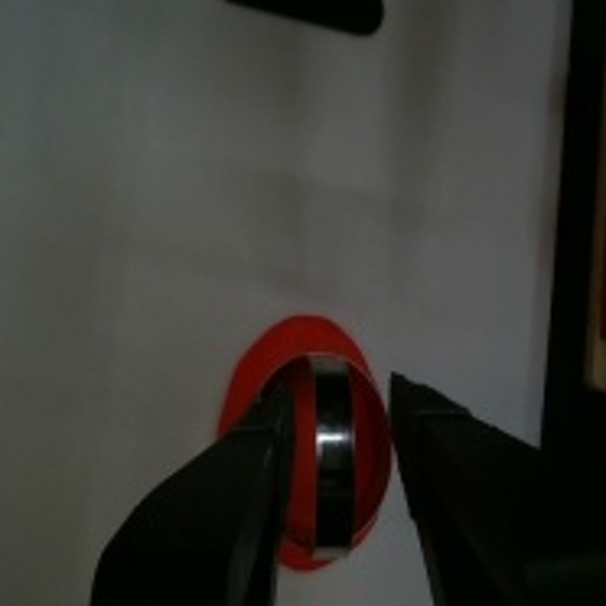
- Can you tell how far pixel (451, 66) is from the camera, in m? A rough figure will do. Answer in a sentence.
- The camera sees pixel (451, 66) at a depth of 0.24 m.
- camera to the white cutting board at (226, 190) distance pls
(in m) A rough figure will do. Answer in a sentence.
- From the viewpoint of this photo, the white cutting board at (226, 190) is 0.23 m away.
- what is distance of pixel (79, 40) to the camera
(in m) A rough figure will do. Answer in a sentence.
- From the lens, pixel (79, 40) is about 0.23 m away.
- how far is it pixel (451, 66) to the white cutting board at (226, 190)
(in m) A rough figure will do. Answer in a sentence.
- The Euclidean distance from pixel (451, 66) to the white cutting board at (226, 190) measures 0.11 m.
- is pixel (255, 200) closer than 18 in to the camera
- yes
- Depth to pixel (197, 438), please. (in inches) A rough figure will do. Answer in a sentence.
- Looking through the camera, pixel (197, 438) is about 8 in away.
